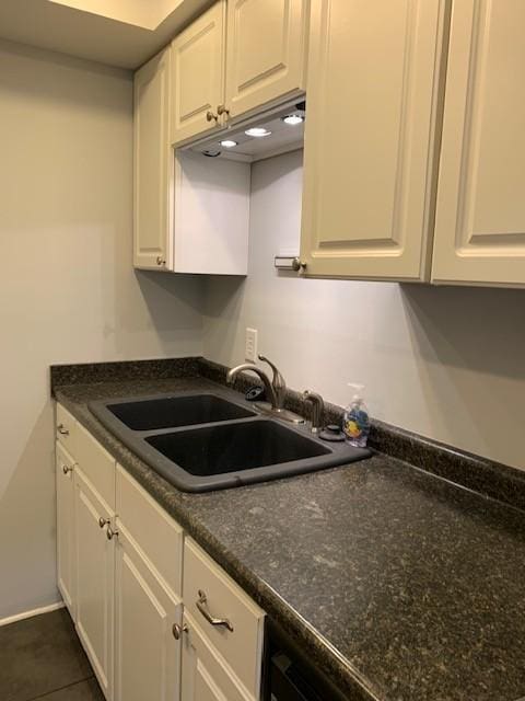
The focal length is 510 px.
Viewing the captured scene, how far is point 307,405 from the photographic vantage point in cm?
177

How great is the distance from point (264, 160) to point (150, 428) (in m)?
1.15

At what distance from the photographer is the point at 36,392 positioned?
2.17 meters

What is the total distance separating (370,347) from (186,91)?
1062mm

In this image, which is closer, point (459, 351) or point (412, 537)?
point (412, 537)

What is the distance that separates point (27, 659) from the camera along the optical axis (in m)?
1.98

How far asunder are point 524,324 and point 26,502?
2047 millimetres

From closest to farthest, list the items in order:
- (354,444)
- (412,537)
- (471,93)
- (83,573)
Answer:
1. (471,93)
2. (412,537)
3. (354,444)
4. (83,573)

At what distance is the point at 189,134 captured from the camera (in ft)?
5.69

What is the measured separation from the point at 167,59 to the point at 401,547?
1784 millimetres

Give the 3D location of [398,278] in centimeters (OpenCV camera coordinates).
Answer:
(27, -14, 102)

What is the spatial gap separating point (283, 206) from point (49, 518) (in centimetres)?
167

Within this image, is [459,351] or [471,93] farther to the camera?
[459,351]

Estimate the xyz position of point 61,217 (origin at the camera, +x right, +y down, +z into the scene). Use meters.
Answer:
(-0.84, -0.55, 2.14)

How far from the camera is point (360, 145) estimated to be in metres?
1.08

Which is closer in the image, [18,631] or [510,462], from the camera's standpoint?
[510,462]

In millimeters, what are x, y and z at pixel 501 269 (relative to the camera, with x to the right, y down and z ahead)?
(384, -129, 828)

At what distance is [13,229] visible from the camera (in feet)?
6.73

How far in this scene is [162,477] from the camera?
4.09ft

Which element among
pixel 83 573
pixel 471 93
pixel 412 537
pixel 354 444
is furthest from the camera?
pixel 83 573

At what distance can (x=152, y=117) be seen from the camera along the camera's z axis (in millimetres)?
2029

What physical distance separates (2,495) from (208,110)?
1.73 m

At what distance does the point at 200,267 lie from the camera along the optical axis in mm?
2053
